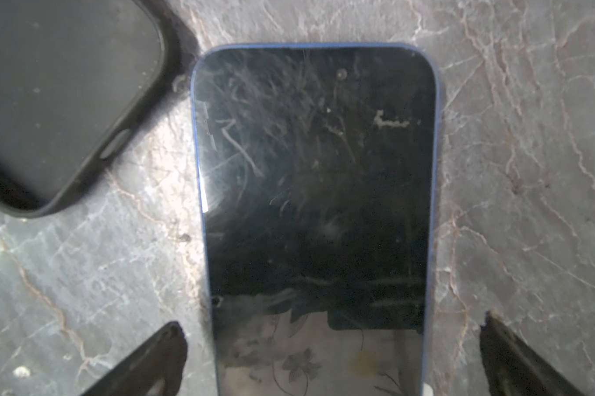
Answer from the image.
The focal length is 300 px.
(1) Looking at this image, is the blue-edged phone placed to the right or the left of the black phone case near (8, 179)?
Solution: right
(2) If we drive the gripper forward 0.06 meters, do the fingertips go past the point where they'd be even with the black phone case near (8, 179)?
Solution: Yes.
